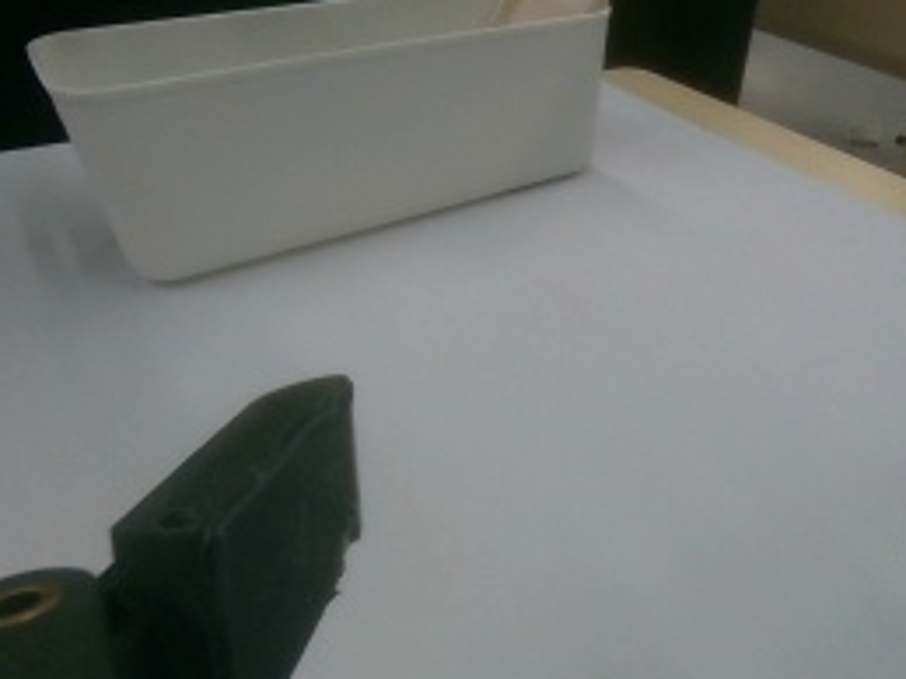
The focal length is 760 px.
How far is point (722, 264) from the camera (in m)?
0.39
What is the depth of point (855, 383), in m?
0.31
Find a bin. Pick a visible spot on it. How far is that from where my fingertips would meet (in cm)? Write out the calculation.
Where the fingertips would meet: at (628, 412), depth ≈ 11.2 cm
Bin: at (337, 113), depth ≈ 35.5 cm
Forward = object depth - fingertip depth = 35.5 - 11.2 = 24.3 cm
Right of the fingertips ≈ -11.7 cm
Down from the fingertips ≈ -12.5 cm
Total distance = √(forward² + right² + down²) = √(24.3² + (-11.7)² + (-12.5)²) = 29.7 cm
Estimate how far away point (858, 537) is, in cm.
25.0
